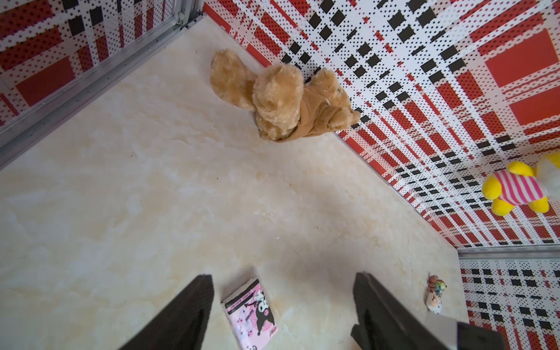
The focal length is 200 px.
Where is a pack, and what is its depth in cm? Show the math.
Pixel: (251, 315)
Edges: (231, 324), (269, 307)
Span in pixels = √((269 − 231)² + (324 − 307)²) = 42 px
True span ≈ 5.4 cm
Distance from the camera = focal length × true span / span in pixels = 200 × 5.4 / 42 = 25.7 cm
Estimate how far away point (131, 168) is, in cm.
26.1
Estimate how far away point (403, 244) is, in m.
0.59
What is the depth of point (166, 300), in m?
0.24
